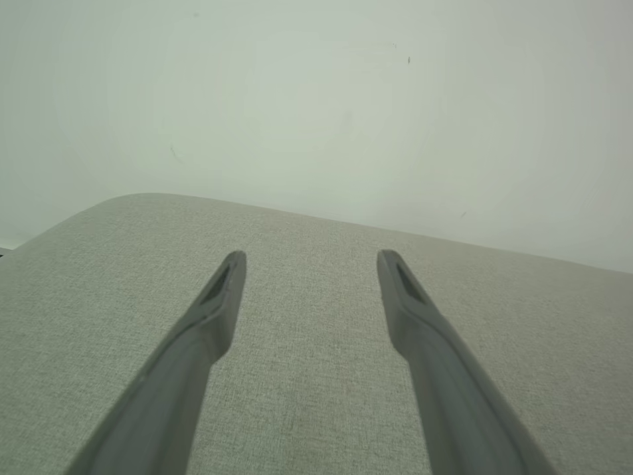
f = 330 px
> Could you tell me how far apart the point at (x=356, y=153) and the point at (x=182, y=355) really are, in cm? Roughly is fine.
My estimate is 58 cm.
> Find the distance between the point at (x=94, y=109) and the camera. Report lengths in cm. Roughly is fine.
About 59 cm from the camera.
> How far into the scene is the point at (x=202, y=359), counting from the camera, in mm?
Around 75 mm.
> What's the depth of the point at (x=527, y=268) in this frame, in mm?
The camera is 448 mm from the point at (x=527, y=268).
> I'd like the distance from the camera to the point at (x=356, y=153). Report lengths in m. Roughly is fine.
Its depth is about 0.61 m.
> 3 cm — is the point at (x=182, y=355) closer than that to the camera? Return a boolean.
false
